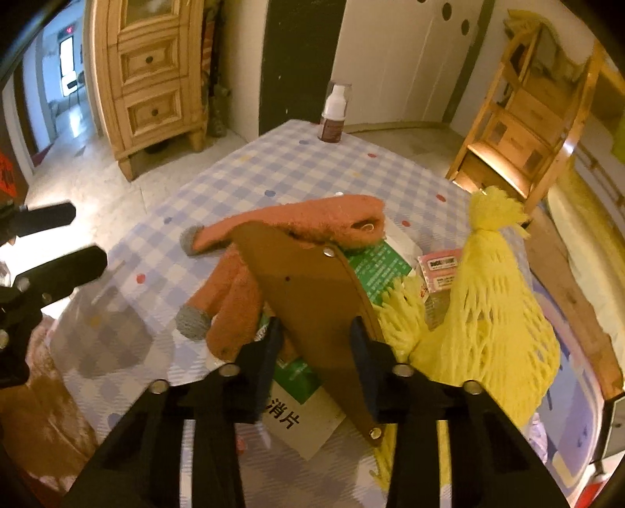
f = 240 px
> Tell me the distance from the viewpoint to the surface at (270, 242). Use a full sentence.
The surface at (270, 242) sits 14.0 cm from the camera.
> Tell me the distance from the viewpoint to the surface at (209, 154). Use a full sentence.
The surface at (209, 154) sits 101.2 cm from the camera.
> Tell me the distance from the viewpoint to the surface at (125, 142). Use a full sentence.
The surface at (125, 142) sits 68.0 cm from the camera.
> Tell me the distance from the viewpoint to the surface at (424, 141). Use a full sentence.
The surface at (424, 141) sits 151.7 cm from the camera.
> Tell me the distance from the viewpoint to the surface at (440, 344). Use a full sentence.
The surface at (440, 344) sits 10.5 cm from the camera.
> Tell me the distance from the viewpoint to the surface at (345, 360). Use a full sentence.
The surface at (345, 360) sits 11.3 cm from the camera.
